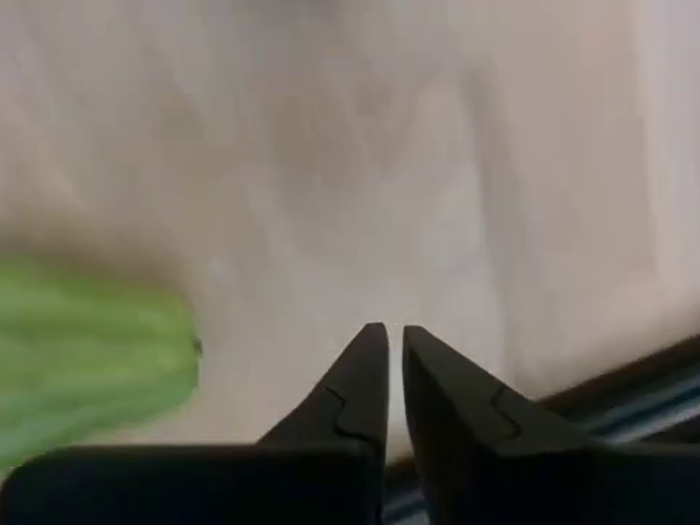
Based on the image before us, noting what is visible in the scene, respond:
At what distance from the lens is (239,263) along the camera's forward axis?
0.574 feet

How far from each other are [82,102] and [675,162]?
8.26 inches

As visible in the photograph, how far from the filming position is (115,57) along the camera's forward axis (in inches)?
5.54

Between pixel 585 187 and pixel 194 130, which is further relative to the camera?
pixel 585 187

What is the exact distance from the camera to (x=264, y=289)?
181 millimetres

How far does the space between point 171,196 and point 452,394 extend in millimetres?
125

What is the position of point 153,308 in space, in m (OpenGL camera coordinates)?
(-0.063, -0.015, -0.150)

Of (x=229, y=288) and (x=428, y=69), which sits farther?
(x=229, y=288)

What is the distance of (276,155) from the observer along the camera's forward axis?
0.160 meters

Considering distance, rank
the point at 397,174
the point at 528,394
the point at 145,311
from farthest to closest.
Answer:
the point at 528,394, the point at 397,174, the point at 145,311

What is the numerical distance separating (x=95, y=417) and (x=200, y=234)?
0.067 meters

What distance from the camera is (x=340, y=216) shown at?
6.77 inches

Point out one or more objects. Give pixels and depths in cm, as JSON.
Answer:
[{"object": "light green pepper", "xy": [28, 363], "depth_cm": 12.7}]

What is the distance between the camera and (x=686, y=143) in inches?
6.91

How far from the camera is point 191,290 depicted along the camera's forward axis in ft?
0.582

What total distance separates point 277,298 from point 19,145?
98 millimetres

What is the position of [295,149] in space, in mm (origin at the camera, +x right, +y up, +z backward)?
(-18, 38, -159)

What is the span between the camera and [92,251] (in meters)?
0.166
